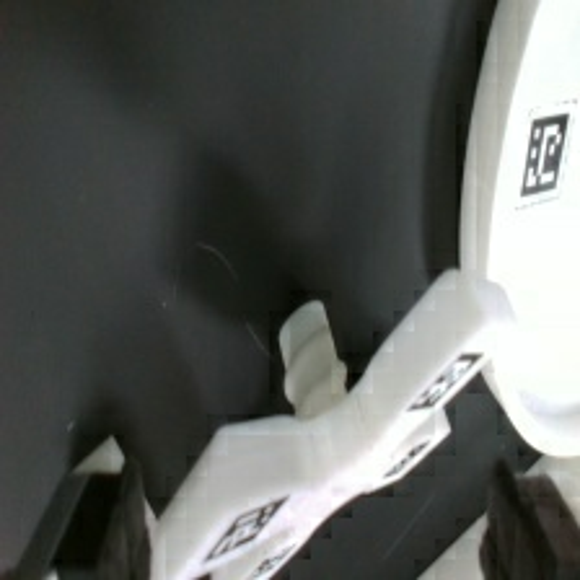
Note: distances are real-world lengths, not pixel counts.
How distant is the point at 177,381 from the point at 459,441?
15.8 centimetres

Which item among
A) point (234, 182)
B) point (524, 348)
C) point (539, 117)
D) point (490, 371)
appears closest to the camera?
point (234, 182)

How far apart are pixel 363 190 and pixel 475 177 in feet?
0.156

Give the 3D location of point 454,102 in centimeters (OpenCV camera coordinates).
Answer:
(6.3, -4.0, 16.1)

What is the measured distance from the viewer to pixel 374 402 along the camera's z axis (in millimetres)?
129

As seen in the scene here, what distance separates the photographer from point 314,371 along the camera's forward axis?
147 mm

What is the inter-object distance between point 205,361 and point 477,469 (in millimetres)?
173

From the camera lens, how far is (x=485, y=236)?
16.8 centimetres

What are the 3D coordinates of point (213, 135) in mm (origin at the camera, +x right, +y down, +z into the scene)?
(-27, -28, 136)

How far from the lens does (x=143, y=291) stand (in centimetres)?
14.6

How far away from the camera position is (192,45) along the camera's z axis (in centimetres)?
12.6

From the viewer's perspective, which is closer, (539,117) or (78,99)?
(78,99)

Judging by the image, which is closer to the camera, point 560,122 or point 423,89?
point 423,89

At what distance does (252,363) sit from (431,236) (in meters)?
0.083

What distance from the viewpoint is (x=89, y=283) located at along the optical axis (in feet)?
0.457

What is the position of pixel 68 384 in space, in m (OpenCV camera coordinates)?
(-0.081, 0.020, 0.148)

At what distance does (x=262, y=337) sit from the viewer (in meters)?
0.168

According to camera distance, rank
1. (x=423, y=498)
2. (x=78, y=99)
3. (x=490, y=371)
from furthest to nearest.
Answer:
(x=423, y=498), (x=490, y=371), (x=78, y=99)

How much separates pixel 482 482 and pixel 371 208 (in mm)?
148

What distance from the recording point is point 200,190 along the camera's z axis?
141mm

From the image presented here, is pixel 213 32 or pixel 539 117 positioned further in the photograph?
pixel 539 117

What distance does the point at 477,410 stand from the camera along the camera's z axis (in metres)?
0.228
